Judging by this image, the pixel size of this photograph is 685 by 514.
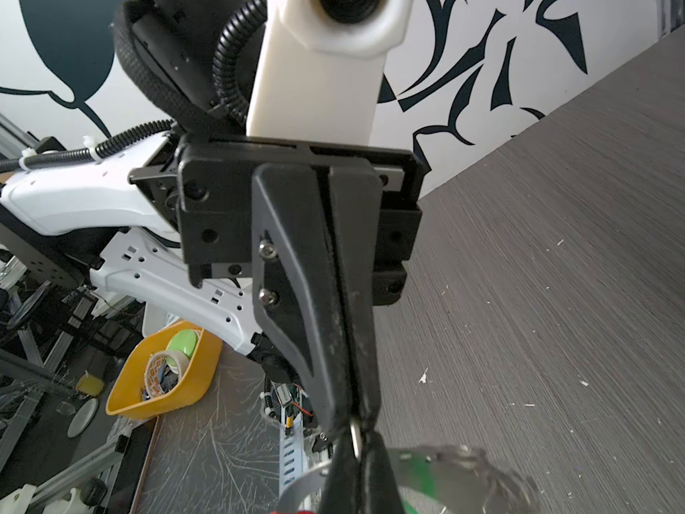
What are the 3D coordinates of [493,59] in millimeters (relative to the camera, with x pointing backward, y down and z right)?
(-618, -332, 270)

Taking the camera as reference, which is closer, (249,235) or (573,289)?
(249,235)

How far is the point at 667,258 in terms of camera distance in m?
0.38

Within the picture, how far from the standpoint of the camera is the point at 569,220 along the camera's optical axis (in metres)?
0.47

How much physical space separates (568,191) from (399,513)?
0.55 metres

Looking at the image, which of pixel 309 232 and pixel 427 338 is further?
pixel 427 338

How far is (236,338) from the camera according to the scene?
0.46 meters

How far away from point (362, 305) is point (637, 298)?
413 mm

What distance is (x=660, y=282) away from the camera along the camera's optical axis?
36.8 cm

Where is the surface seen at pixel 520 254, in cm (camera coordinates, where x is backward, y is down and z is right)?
(-48.5, -0.4, 24.7)

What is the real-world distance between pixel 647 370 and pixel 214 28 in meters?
0.44

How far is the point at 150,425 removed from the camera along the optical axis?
0.73 metres

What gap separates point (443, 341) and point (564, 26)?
0.56m

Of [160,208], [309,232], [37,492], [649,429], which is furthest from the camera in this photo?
[37,492]

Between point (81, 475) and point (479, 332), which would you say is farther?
point (81, 475)

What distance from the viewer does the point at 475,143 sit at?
0.71 m

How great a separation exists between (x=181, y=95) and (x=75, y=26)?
51.5 centimetres

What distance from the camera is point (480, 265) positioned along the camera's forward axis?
0.51 m

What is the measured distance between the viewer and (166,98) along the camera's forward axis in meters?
0.19

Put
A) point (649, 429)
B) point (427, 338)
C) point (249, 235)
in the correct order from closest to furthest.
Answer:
1. point (249, 235)
2. point (649, 429)
3. point (427, 338)

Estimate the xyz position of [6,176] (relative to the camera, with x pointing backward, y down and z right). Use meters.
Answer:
(-0.352, -0.073, -0.317)

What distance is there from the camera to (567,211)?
0.48m

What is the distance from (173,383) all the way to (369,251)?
0.74 m
